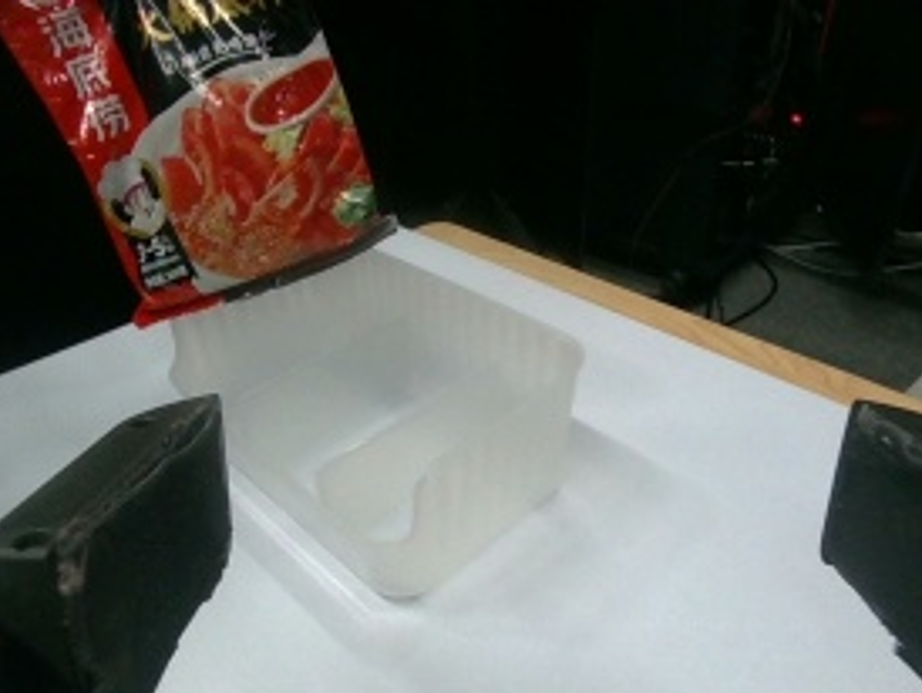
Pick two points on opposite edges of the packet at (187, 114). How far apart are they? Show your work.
Real size ≈ 13.1 cm
Edges: (78, 160), (330, 56)
Apparent size = √((330 - 78)² + (160 - 56)²) = 273 px
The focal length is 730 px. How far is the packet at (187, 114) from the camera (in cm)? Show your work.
Distance = focal length · real size / apparent size = 730 · 13.1 / 273 = 35.0 cm
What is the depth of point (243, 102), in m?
0.346
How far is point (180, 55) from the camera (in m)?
0.339
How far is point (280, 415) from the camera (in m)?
0.425
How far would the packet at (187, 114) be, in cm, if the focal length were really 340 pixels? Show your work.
Distance = focal length · real size / apparent size = 340 · 13.1 / 273 = 16.3 cm
